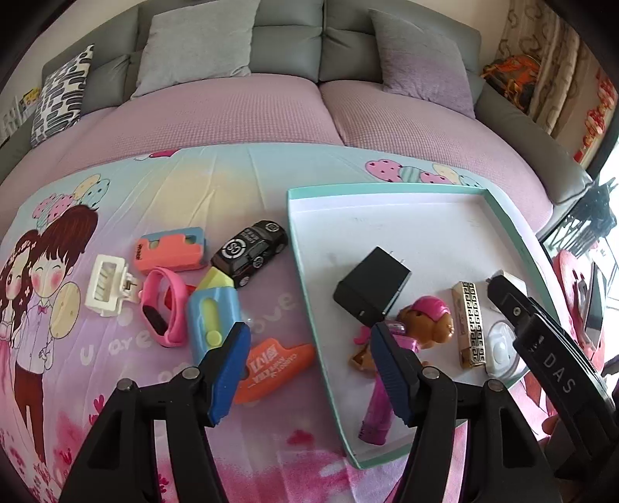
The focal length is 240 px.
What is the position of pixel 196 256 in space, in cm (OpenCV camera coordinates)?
(-9.3, -0.9, 18.3)

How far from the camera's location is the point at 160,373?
5.74 inches

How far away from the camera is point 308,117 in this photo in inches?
15.65

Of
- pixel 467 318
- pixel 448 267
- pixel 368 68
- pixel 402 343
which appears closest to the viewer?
pixel 402 343

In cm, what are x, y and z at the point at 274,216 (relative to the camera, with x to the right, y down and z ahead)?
(-3.3, -4.9, 23.2)

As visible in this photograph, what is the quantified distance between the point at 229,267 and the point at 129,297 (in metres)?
0.101

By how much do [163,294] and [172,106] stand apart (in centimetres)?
48.4

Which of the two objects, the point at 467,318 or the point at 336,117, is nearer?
the point at 467,318

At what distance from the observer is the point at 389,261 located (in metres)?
0.182

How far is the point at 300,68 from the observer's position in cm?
62.1

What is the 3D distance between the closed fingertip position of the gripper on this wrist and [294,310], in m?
0.056

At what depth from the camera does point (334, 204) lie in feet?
0.776

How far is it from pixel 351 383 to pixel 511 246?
281 millimetres

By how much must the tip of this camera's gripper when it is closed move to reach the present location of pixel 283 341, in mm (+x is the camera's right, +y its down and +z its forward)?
(-18, 22, 41)

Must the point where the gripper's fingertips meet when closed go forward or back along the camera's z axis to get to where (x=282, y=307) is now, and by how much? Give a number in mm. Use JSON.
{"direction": "forward", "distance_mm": 56}

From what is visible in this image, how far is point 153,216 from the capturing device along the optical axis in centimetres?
21.8

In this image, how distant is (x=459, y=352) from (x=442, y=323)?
6.2 cm

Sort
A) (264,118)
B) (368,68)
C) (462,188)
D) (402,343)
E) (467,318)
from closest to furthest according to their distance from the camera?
1. (402,343)
2. (467,318)
3. (462,188)
4. (264,118)
5. (368,68)

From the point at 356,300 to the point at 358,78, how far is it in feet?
2.782

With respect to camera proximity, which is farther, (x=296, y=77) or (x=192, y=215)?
(x=296, y=77)

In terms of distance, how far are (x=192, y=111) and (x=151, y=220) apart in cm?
31.9

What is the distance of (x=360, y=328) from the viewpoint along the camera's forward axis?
0.179m

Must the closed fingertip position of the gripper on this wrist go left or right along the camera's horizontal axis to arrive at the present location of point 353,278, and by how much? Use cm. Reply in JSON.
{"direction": "right", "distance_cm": 3.2}

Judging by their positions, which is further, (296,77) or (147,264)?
(296,77)

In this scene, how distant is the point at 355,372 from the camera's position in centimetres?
16.1

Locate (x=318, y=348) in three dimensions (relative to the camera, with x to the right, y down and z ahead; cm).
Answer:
(0.6, 5.1, 14.2)

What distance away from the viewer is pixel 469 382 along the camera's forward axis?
0.156 metres
